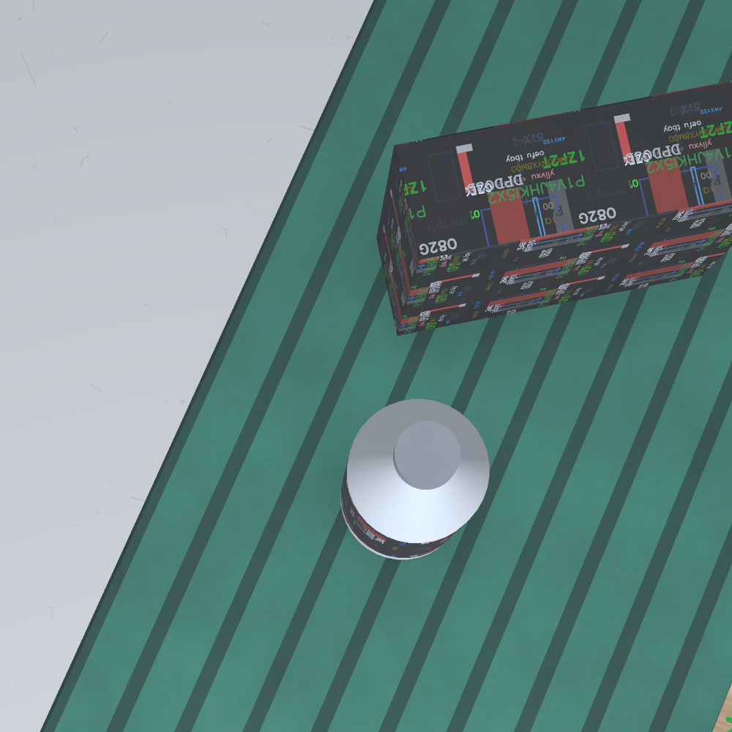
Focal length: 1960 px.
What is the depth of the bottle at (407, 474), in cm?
93.8
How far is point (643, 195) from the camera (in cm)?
91.7
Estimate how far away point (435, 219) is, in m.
0.912
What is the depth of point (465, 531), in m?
1.082
